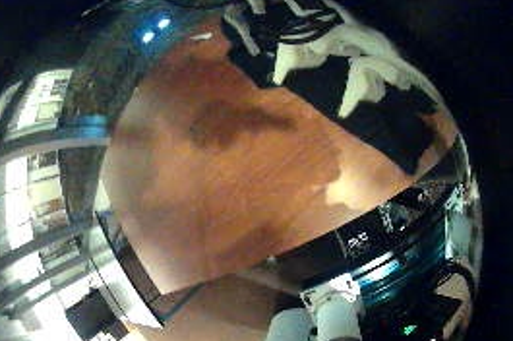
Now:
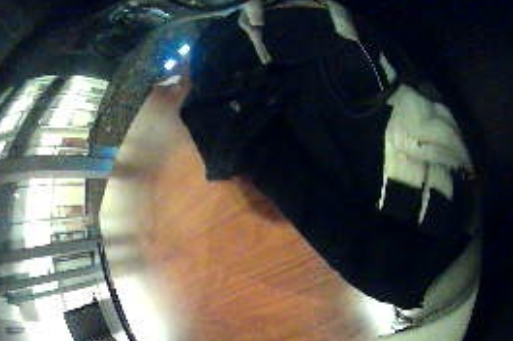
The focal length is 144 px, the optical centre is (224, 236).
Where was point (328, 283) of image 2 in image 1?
[344, 137]
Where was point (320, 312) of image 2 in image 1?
[345, 155]
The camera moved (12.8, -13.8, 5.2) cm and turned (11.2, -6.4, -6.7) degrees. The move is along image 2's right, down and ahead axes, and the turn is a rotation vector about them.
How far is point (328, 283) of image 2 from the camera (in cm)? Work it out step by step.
Match in image 1: (344, 137)
Lens distortion: too large to triangulate
Depth ≈ 10.1 cm
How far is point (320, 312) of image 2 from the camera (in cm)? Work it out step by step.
Match in image 1: (345, 155)
Lens distortion: too large to triangulate
Depth ≈ 10.5 cm
